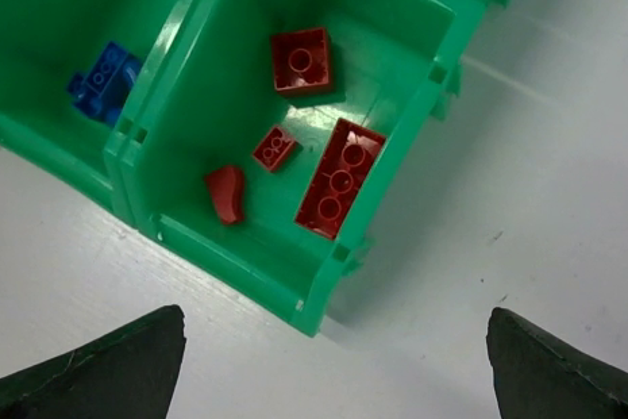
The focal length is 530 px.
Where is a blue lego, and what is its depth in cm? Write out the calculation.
Location: (100, 93)
Endpoints: (86, 114), (120, 48)
Size in pixels = sqrt((120 - 86)^2 + (114 - 48)^2) = 74 px
True size: about 4.6 cm
Depth = focal length * true size / size in pixels = 530 * 4.6 / 74 = 32.9 cm
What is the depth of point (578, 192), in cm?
29.6
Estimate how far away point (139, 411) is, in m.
0.120
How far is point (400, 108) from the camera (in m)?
0.307
